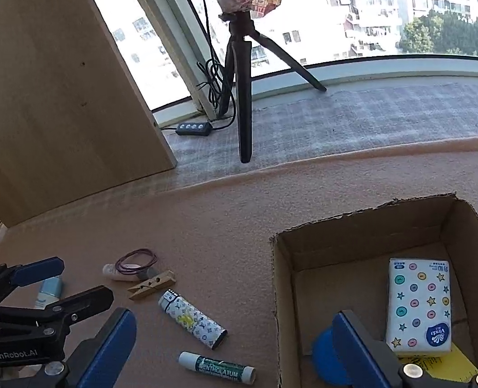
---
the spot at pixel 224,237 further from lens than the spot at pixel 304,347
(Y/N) Y.
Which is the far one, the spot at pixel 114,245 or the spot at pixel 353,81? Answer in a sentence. My answer is the spot at pixel 353,81.
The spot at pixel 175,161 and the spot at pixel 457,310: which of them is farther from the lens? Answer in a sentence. I think the spot at pixel 175,161.
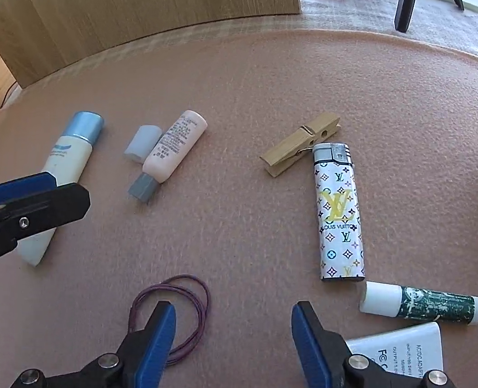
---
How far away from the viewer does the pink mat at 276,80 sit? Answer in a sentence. I'd estimate 214 mm.
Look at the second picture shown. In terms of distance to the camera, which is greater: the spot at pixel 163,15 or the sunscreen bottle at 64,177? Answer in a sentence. The spot at pixel 163,15, it's more distant.
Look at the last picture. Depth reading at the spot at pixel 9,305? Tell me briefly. 181 mm from the camera.
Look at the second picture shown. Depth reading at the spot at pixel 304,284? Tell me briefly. 136 mm, roughly.
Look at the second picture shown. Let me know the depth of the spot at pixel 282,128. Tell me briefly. Maybe 188 mm.
